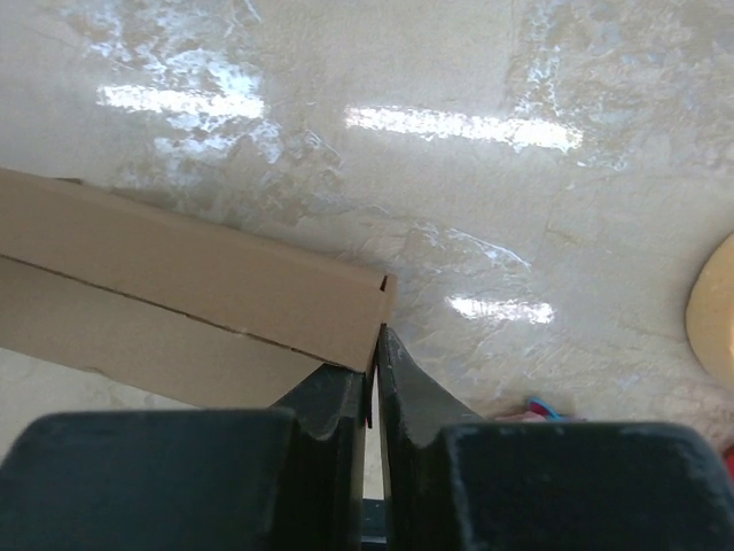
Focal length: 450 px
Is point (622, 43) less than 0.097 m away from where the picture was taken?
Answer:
No.
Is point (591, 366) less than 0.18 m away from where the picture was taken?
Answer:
No.
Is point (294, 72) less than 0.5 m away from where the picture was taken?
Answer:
Yes.
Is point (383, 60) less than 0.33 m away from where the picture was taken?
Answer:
Yes.
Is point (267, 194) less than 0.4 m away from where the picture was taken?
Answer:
Yes.
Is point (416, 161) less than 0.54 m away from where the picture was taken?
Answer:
Yes.
